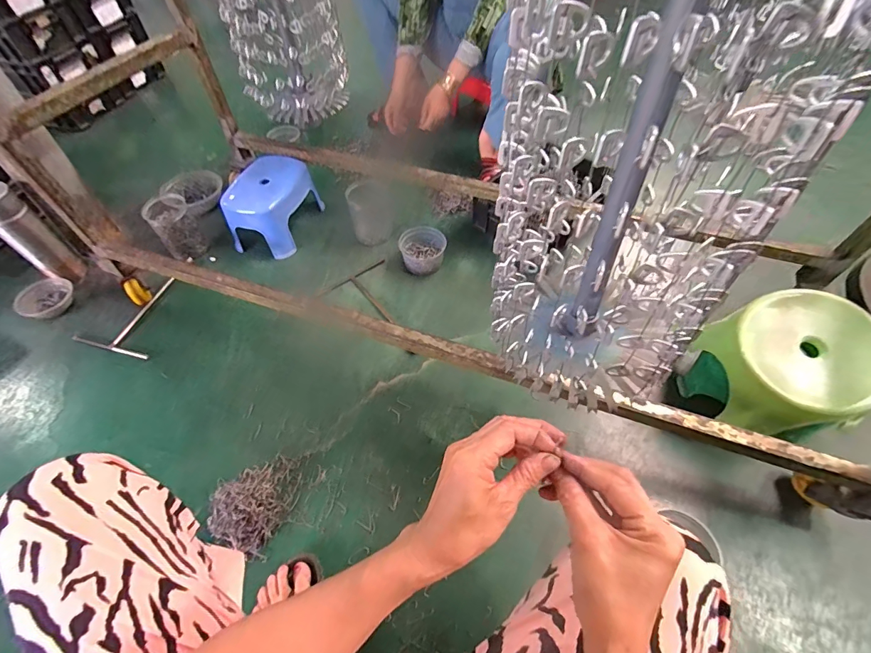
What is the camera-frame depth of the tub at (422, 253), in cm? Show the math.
Edges: (422, 225), (422, 276)
Physical size across the line of sight ≈ 12.8 cm
Size in the image = 276 − 225 = 51 px
Focal length ≈ 400 px
Distance from the camera = focal length × physical size / size in the image = 400 × 12.8 / 51 = 100.4 cm
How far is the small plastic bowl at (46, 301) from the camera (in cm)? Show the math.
Edges: (13, 299), (74, 299)
Physical size across the line of sight ≈ 14.1 cm
Size in the image = 74 − 13 = 61 px
Distance from the camera = focal length × physical size / size in the image = 400 × 14.1 / 61 = 92.5 cm
